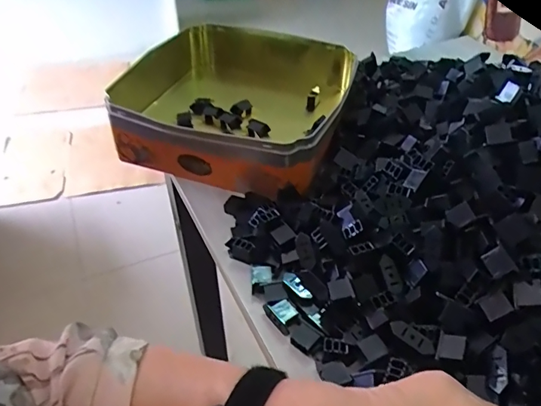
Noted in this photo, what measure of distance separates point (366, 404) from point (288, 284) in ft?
0.480

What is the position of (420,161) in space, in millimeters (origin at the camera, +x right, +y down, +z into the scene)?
(128, -36, 382)

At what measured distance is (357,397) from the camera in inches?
9.63

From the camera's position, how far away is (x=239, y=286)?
15.33 inches

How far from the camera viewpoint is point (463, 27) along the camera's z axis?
1.779 meters

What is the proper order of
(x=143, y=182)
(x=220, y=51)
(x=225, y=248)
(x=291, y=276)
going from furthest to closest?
(x=143, y=182) > (x=220, y=51) > (x=225, y=248) > (x=291, y=276)

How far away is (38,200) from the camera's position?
167.4 centimetres

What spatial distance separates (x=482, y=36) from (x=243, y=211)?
1766 mm

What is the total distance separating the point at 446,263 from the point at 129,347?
0.228m

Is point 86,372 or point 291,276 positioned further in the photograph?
point 291,276

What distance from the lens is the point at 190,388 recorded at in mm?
252

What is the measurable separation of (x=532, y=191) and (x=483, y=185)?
33 mm

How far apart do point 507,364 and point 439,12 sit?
1.744m

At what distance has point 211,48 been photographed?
588mm

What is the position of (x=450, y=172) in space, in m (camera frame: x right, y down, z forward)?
(0.145, -0.024, 0.358)

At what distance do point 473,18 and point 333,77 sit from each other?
4.757 ft

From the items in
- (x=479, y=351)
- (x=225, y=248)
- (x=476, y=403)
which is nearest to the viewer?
(x=476, y=403)

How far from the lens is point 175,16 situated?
1.548m

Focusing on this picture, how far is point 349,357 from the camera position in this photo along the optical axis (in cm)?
33.3

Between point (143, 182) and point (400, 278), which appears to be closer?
point (400, 278)

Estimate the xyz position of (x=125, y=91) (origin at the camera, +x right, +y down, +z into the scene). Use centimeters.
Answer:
(-15.7, -12.0, 48.0)

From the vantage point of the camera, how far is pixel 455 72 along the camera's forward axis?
0.458 m
